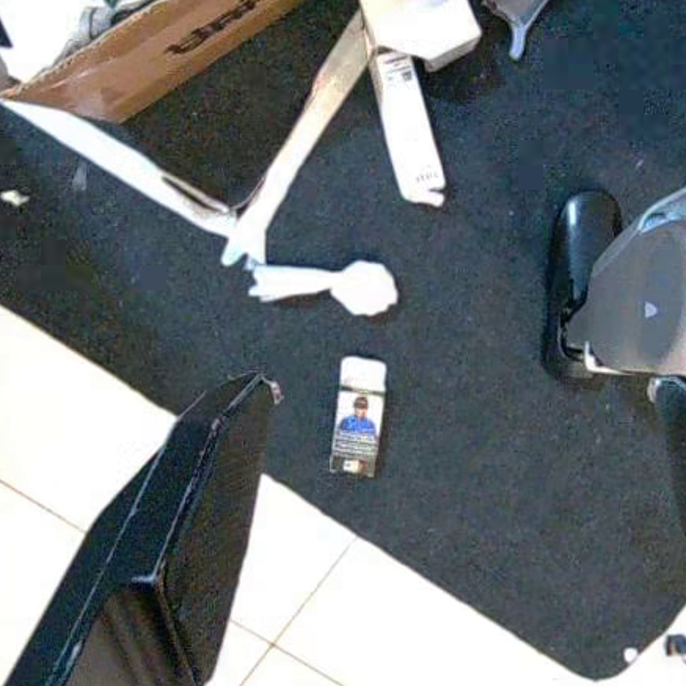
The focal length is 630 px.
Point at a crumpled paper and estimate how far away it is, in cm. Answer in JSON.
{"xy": [361, 286], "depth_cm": 61.1}
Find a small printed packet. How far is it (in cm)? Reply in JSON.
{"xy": [358, 438], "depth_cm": 64.8}
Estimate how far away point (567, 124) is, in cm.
61.2
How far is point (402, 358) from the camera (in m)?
0.654
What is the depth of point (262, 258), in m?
0.630
